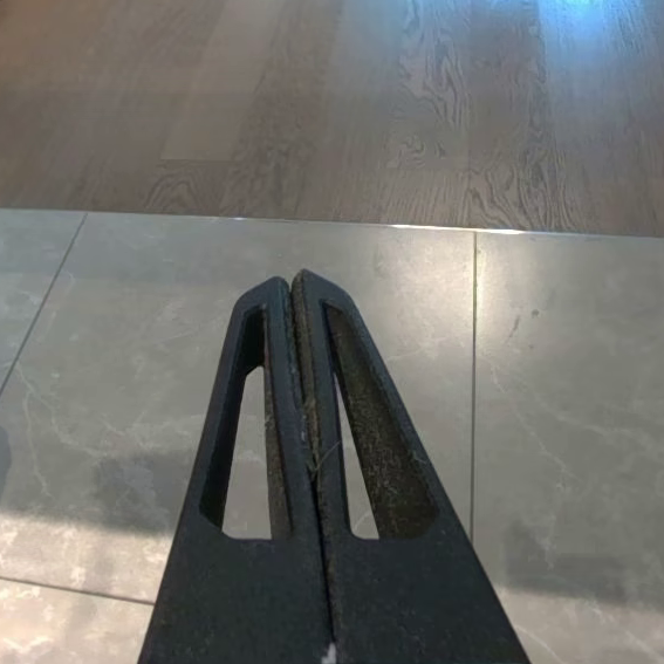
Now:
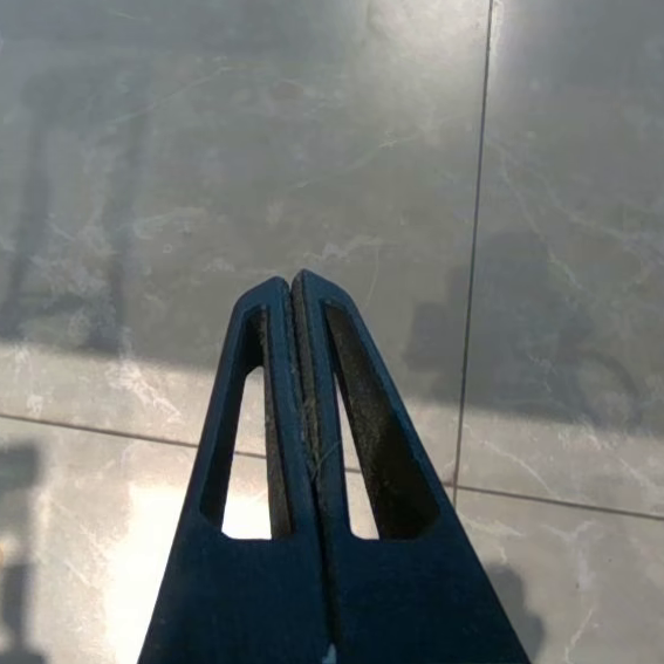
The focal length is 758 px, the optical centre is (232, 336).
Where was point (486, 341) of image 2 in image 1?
[490, 521]
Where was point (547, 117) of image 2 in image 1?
[529, 336]
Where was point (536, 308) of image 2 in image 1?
[533, 493]
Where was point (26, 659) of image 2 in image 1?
out of view
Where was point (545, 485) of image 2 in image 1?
[556, 656]
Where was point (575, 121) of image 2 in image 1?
[553, 339]
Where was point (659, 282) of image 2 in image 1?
[643, 470]
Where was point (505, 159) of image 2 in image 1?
[495, 370]
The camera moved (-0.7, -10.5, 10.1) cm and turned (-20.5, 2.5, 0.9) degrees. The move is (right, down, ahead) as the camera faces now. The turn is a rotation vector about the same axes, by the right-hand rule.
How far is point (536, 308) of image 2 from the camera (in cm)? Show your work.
In image 1: (533, 493)
Lens distortion: small
With the camera's turn undone = (533, 493) rotated by (20.5, -2.5, -0.9) degrees = (493, 214)
Shift in y = 214 - 308 = -94 px
Pixels from centre = 214 - 336 = -122 px
Depth = (focal length · move down - pixels from centre · move ahead) / shift = (758 · (-10.5) - (-122) · 10.1) / (-94) = (-7959 - (-1232.2)) / (-94) = -6726.8 / (-94) = 71.6 cm
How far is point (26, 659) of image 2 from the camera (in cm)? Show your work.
In image 1: out of view, so can't triangulate
Depth by eye ≈ 66.8 cm
